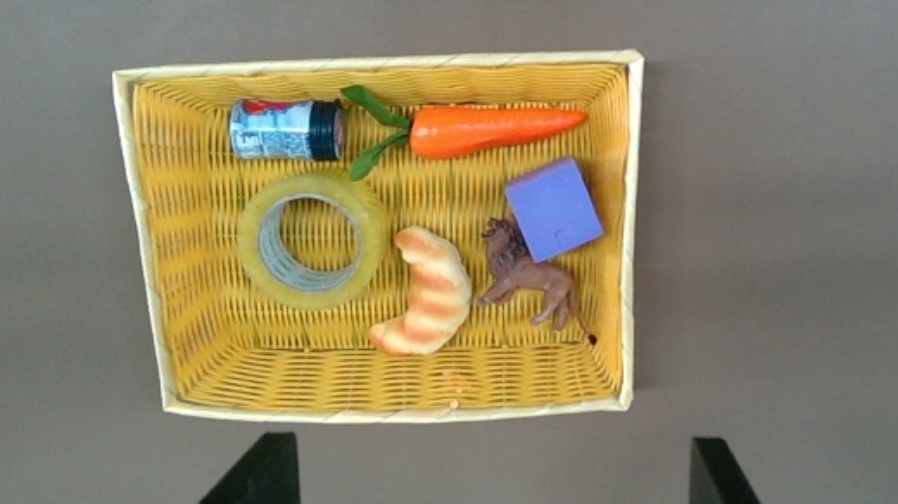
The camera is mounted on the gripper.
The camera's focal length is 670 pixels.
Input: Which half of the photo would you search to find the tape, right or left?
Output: Left.
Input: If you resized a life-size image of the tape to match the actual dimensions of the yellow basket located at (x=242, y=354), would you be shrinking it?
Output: No.
